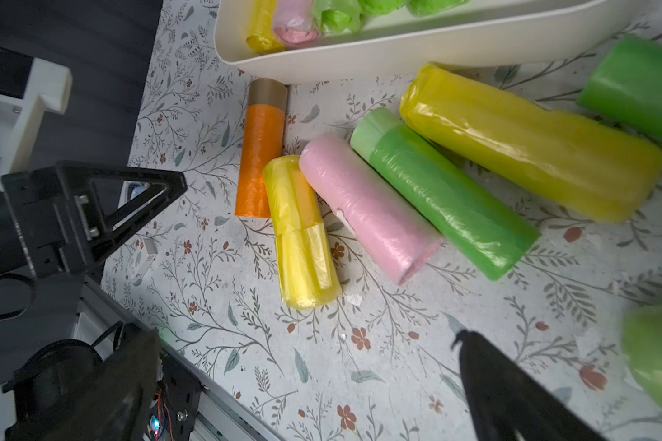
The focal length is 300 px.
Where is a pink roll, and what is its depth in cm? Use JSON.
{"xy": [395, 234], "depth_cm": 22.1}
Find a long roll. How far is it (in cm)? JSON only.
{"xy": [591, 167], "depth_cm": 16.9}
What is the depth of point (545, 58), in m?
0.211
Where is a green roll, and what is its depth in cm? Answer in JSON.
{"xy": [491, 234], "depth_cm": 19.2}
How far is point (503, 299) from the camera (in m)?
0.218
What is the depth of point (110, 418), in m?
0.076
